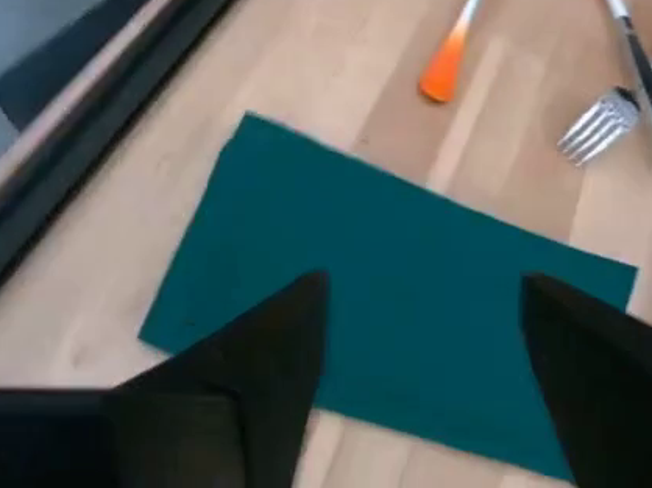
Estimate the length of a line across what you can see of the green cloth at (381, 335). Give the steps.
Real span: about 12.4 cm
Endpoints: (351, 415), (436, 195)
Apparent span = sqrt((436 - 351)^2 + (415 - 195)^2) = 236 px
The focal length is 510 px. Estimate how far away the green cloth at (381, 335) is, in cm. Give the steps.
Distance from the camera = focal length * real span / apparent span = 510 * 12.4 / 236 = 26.8 cm
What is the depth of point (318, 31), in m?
0.308
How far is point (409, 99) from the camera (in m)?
0.310
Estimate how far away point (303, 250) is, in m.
0.250
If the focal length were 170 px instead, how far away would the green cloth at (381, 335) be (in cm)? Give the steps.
Distance from the camera = focal length * real span / apparent span = 170 * 12.4 / 236 = 8.9 cm
